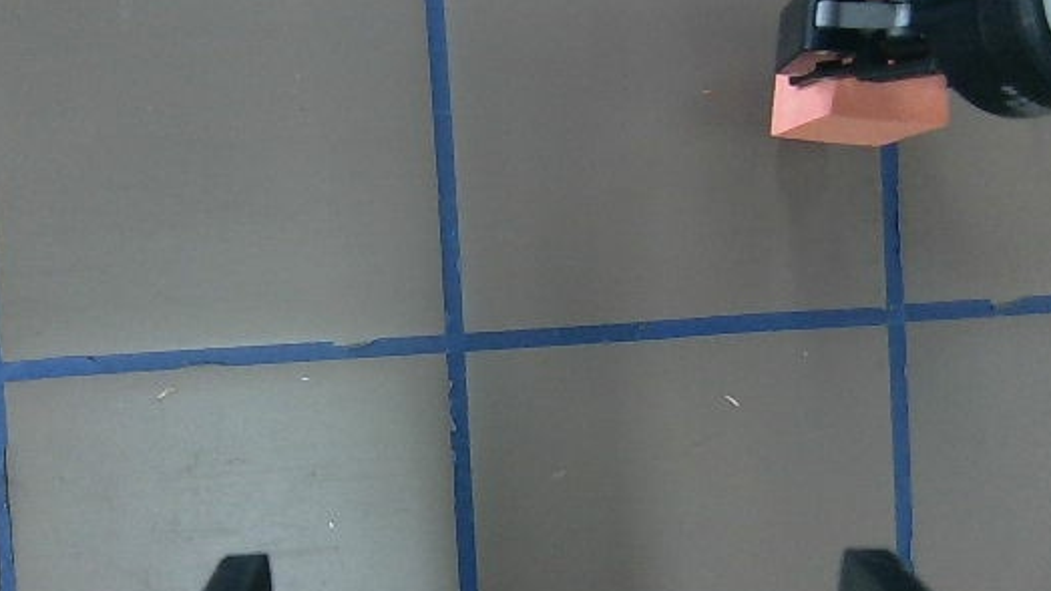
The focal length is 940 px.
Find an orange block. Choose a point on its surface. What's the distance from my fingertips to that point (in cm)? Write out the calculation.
Where the fingertips would meet: at (554, 573), depth: about 15.9 cm
Orange block: at (828, 111), depth: about 42.8 cm
Ahead = object depth - fingertip depth = 42.8 - 15.9 = 26.9 cm
Right of the fingertips: about 14.4 cm
Down from the fingertips: about -14.5 cm
Straight-line distance = sqrt(ahead^2 + right^2 + down^2) = sqrt(26.9^2 + 14.4^2 + (-14.5)^2) = 33.8 cm
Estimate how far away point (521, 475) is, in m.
0.501
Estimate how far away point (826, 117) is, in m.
0.431
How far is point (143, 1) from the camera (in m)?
0.484
